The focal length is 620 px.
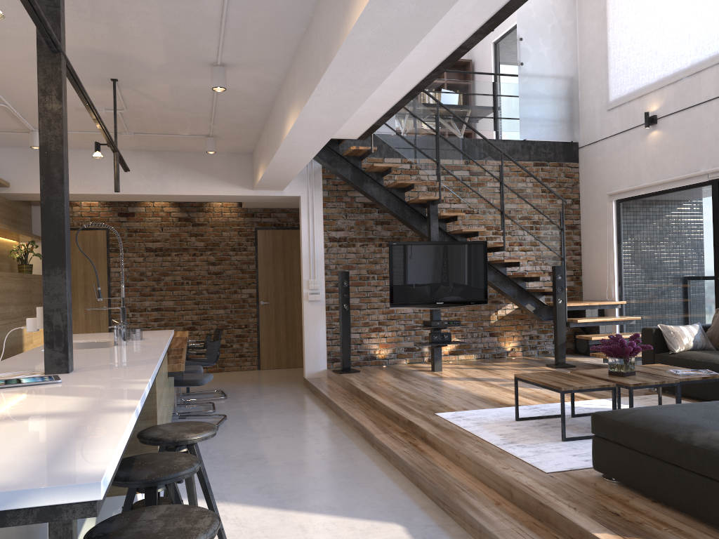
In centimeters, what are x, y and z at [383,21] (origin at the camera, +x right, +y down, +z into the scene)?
(10, -114, 275)

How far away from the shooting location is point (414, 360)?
8056 mm

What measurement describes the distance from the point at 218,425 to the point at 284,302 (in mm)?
3901

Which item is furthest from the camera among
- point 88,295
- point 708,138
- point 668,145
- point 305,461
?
point 88,295

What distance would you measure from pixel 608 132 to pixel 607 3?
165 centimetres

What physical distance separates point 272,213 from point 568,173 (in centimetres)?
430

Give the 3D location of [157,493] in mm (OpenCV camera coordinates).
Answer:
(-723, 766, 2229)

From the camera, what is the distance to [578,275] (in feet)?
28.5

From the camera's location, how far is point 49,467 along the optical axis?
4.22 feet

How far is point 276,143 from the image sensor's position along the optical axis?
5.36 m

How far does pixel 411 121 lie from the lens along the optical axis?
7.06 metres

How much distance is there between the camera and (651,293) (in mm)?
7480

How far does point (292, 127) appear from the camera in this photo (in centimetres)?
456

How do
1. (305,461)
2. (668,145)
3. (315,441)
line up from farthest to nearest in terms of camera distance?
1. (668,145)
2. (315,441)
3. (305,461)

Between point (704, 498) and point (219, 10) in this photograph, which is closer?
point (704, 498)

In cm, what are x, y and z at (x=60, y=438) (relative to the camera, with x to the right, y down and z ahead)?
(-74, 39, 154)

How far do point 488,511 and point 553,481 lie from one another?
16.2 inches

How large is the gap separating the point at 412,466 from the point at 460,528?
0.77 meters

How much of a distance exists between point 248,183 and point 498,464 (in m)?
5.03

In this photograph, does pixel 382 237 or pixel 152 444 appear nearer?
pixel 152 444

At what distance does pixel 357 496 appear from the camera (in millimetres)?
3699

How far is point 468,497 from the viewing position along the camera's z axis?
335 centimetres

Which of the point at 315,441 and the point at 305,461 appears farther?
the point at 315,441
